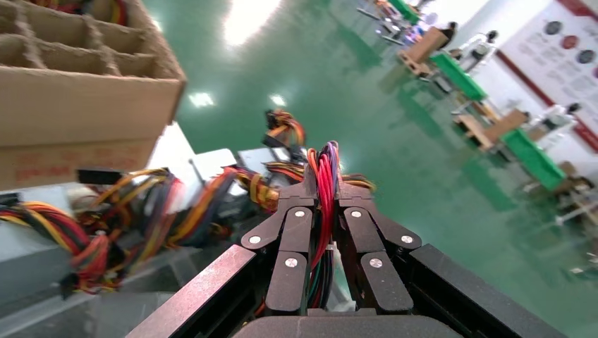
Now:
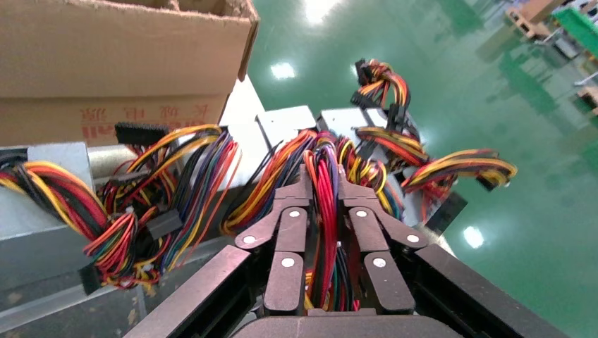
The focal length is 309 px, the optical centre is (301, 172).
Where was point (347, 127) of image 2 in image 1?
[259, 163]
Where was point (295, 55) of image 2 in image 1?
[214, 87]
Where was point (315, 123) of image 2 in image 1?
[235, 161]
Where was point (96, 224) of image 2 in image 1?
[81, 243]
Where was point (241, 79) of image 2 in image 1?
[169, 124]
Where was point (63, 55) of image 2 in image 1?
[13, 111]
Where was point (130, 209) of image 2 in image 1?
[99, 232]
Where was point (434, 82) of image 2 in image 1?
[343, 112]
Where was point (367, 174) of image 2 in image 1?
[272, 196]
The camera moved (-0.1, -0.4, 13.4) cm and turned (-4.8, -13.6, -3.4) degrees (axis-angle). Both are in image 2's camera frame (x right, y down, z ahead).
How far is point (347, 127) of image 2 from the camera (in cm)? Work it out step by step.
Match in image 1: (259, 163)
Lens distortion: small
With the camera's turn undone = (259, 163) rotated by (4.8, 13.6, 3.4) degrees = (334, 137)
Disparity in x = 334 − 347 = -13 px
Pixels from centre = 334 − 301 = 33 px
Depth = (focal length × move right − pixels from centre × move ahead) / disparity = (309 × (-0.1) − 33 × 13.4) / (-13) = (-30.9 − 442.2) / (-13) = -473.1 / (-13) = 36.4 cm
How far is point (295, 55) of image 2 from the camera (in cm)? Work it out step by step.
Match in image 1: (214, 87)
Lens distortion: small
With the camera's turn undone = (214, 87) rotated by (4.8, 13.6, 3.4) degrees = (294, 59)
Disparity in y = 59 − 55 = 4 px, too small to triangulate
Depth by eye ≈ 233.9 cm
